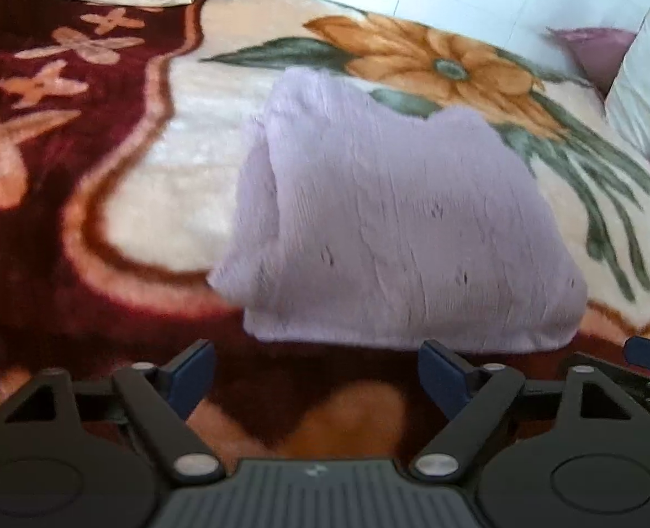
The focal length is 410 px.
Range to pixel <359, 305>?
0.176 metres

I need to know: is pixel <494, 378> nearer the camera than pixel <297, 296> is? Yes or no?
Yes

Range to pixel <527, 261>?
0.212 metres

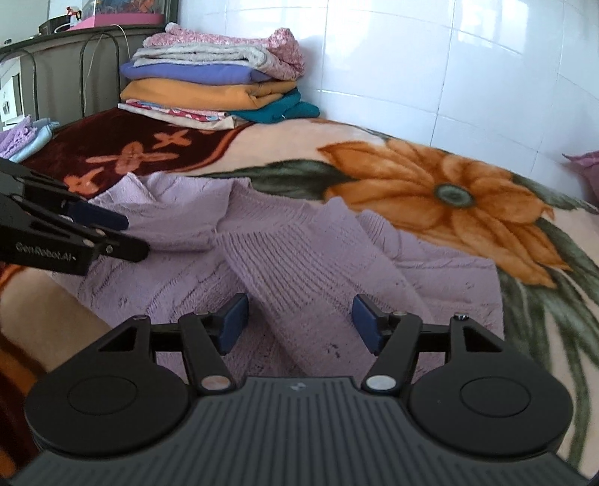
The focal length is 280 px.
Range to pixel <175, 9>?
0.660 metres

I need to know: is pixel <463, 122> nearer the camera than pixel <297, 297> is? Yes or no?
No

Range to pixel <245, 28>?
0.663 metres

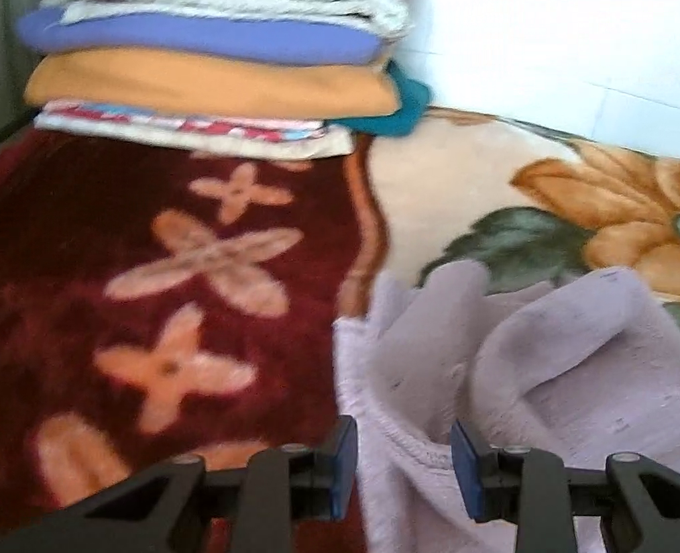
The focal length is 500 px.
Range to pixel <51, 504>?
0.206 metres

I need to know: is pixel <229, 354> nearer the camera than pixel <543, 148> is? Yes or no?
Yes

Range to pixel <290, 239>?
0.451 metres

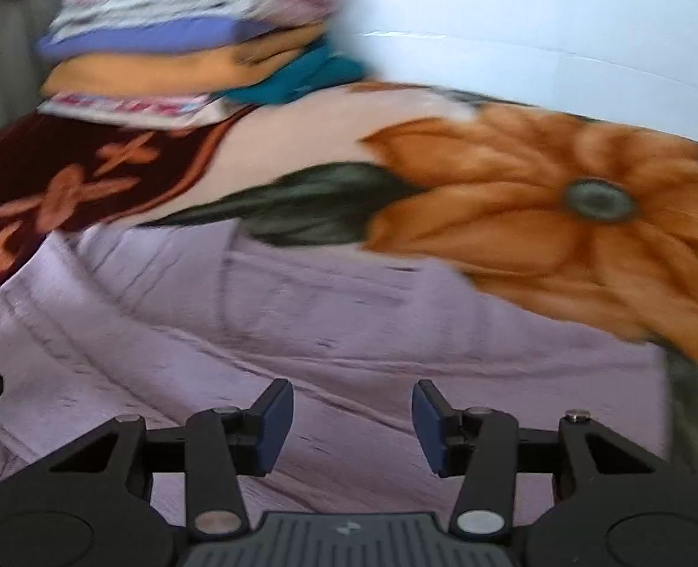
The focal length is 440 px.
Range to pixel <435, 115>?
0.510 metres

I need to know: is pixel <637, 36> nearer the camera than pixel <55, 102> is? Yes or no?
Yes

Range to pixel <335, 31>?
0.676 metres

